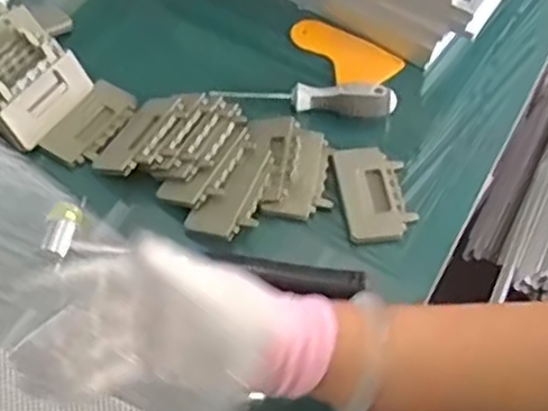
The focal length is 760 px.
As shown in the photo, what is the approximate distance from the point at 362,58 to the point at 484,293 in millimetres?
273

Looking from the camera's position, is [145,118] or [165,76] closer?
[145,118]

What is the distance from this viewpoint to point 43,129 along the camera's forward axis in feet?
2.018

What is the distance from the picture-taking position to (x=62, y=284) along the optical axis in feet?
1.335

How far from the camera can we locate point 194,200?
581 millimetres

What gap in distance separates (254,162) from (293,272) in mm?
103

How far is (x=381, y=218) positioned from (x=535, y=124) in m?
0.425

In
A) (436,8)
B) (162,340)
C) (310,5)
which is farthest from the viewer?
(310,5)

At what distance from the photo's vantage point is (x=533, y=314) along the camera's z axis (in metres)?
0.466

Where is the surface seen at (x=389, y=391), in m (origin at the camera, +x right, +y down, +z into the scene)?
(0.067, 0.108, 0.442)

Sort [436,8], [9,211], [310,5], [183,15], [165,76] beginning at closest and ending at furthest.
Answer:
[9,211]
[436,8]
[310,5]
[183,15]
[165,76]

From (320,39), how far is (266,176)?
181 millimetres

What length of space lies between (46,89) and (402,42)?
315mm

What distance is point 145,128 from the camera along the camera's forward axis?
0.614 m

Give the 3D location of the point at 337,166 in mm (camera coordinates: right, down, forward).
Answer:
(52, -32, 622)

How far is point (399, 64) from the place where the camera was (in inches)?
27.56

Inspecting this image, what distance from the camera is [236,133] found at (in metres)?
0.615

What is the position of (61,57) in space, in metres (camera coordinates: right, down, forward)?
(-0.177, -0.123, 0.630)

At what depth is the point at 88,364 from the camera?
428 mm

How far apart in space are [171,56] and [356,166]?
1.335ft

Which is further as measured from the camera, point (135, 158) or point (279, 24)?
point (279, 24)

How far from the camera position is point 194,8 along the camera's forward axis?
0.851 m
